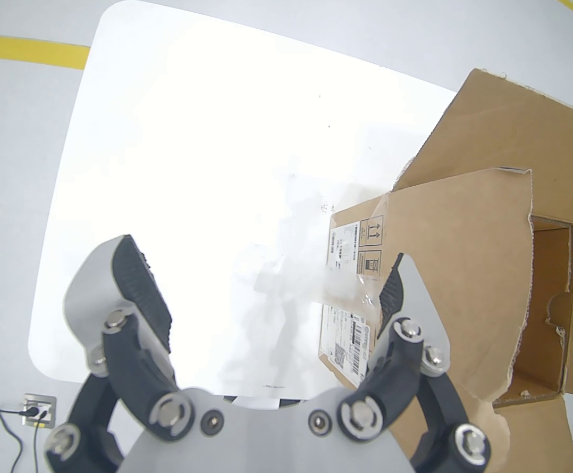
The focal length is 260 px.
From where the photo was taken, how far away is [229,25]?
0.410 meters

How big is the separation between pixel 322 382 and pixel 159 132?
1.555 feet

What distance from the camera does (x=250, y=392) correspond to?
1.257 ft

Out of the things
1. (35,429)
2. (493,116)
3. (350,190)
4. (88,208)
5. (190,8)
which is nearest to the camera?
(493,116)

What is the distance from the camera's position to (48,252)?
0.326 meters

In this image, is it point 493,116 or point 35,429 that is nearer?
point 493,116

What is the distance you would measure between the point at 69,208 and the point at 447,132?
18.45 inches

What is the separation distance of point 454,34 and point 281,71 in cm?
152.0

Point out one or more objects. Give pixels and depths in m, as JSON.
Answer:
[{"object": "table", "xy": [193, 136], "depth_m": 0.386}]

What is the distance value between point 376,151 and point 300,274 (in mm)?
255

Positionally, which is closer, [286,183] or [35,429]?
[286,183]

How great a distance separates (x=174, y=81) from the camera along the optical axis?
38.4cm

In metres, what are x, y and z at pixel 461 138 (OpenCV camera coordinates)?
(0.158, -0.088, 0.234)

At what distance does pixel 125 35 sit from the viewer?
0.370 m

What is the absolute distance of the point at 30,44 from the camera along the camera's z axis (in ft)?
2.797

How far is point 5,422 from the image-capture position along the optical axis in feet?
2.422

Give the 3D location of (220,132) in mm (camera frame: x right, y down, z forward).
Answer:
(-104, -163, 396)

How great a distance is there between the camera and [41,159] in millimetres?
841
